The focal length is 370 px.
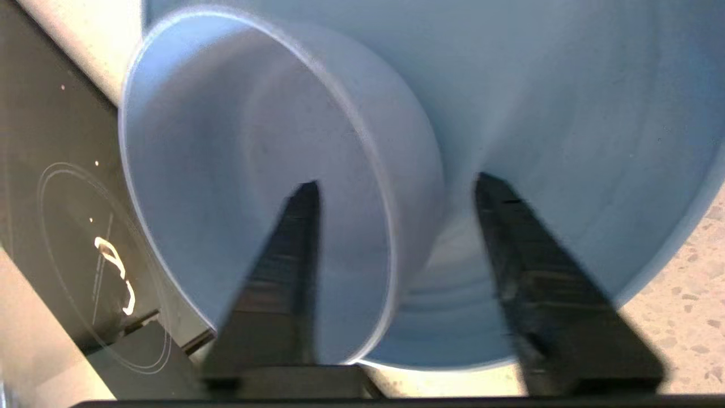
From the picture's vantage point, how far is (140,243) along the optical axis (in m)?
0.282

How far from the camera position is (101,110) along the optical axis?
245mm

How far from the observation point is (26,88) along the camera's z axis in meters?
0.284

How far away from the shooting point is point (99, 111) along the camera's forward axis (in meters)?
0.246
